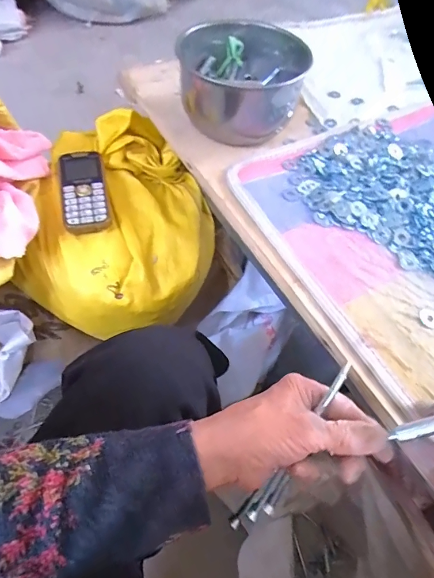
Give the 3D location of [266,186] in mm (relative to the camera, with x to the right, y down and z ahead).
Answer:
(60, -125, 466)

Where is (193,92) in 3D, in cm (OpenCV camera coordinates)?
(-3.1, -26.4, 51.6)

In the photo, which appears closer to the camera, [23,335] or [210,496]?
[23,335]

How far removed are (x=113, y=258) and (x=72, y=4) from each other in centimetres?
211.5

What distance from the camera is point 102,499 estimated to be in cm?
26.4

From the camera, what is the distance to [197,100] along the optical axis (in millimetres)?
510

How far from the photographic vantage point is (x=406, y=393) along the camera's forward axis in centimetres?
33.1

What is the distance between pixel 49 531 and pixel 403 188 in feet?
1.561

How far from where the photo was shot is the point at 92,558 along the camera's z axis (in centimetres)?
27.5

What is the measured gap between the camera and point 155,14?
81.83 inches

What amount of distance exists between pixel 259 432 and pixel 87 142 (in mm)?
502

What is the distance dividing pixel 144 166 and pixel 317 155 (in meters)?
0.248

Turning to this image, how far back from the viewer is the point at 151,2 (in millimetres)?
2144

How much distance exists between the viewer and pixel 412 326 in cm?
37.1

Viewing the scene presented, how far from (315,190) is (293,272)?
0.120m

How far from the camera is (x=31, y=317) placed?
0.535 m

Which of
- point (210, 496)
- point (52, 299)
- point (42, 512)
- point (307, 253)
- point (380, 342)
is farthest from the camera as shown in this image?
point (210, 496)

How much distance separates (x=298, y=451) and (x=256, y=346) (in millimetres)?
360

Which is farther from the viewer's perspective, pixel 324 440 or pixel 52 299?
pixel 52 299

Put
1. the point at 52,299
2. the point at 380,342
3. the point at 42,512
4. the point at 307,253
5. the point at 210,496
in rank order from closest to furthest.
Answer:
the point at 42,512, the point at 380,342, the point at 307,253, the point at 52,299, the point at 210,496

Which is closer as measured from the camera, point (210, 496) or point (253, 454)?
point (253, 454)

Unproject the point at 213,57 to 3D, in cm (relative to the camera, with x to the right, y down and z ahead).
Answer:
(-0.5, -33.2, 54.9)

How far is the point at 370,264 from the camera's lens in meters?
0.411
